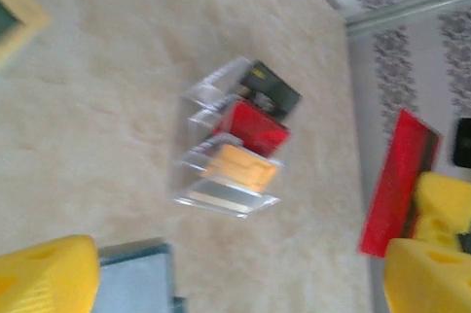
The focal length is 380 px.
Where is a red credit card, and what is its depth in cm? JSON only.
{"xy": [400, 182], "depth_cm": 22.3}
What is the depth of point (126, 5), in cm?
30.7
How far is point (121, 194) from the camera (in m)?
0.27
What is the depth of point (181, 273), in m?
0.31
